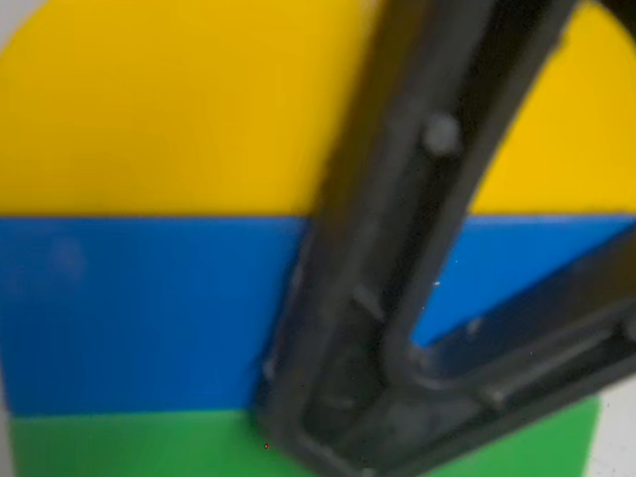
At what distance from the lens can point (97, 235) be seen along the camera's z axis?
6.1 cm

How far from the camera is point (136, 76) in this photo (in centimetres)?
5.4

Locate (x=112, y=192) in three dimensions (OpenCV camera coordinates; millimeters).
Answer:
(-20, -4, 59)

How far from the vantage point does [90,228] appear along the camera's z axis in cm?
6.0

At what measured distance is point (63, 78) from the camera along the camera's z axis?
51 mm

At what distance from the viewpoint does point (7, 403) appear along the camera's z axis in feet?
0.210

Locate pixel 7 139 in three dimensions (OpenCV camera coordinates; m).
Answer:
(-0.027, -0.008, 0.051)

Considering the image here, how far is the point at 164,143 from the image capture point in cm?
5.9

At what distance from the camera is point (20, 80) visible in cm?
5.1

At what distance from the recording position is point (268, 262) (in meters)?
0.064

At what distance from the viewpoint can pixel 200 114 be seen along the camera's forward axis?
0.060 meters

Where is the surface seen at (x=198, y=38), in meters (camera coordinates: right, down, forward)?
(-0.011, -0.017, 0.057)
